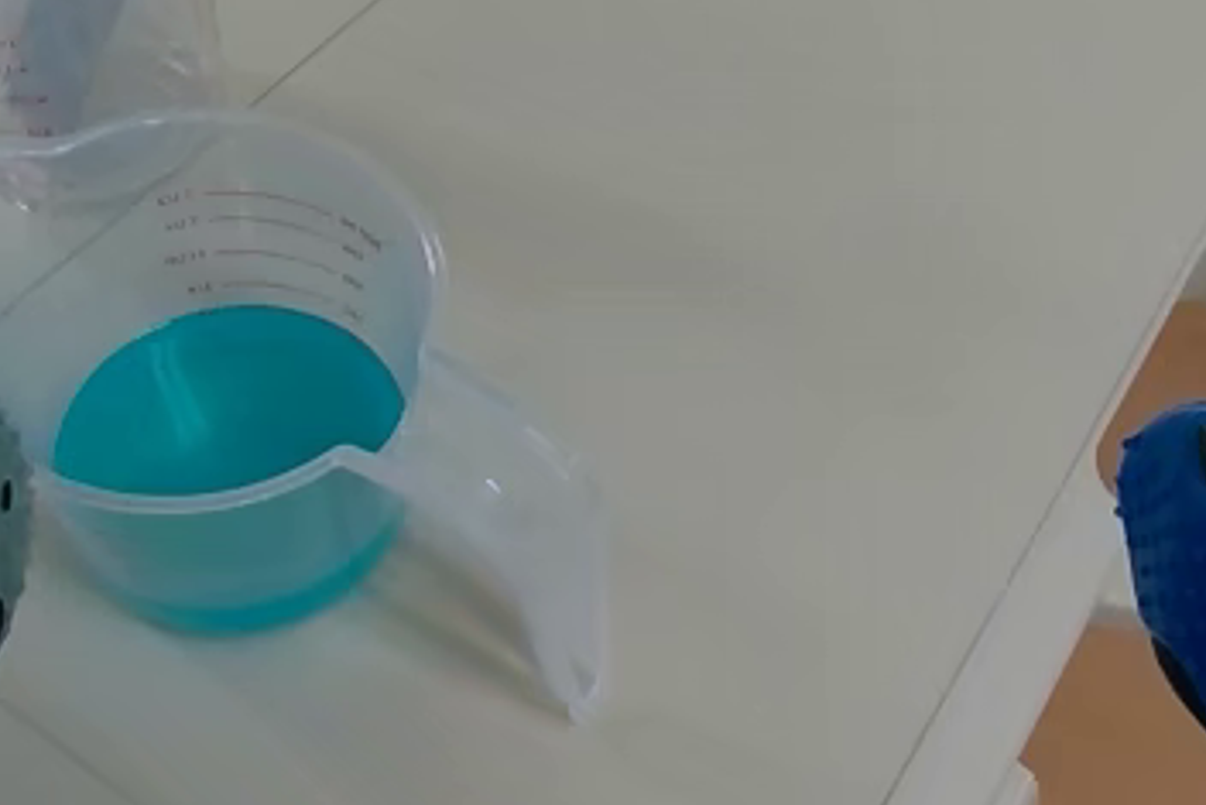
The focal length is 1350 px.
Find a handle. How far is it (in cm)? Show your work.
Location: (491, 484)
Endpoints: (474, 561), (584, 468)
Size in the image = sqrt((584 - 474)**2 + (561 - 468)**2) = 144 px
Actual size ~ 2.8 cm
Depth = focal length * actual size / size in the image = 1350 * 2.8 / 144 = 26.2 cm
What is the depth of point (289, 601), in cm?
30.1
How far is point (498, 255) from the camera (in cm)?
37.9
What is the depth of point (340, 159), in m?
0.280
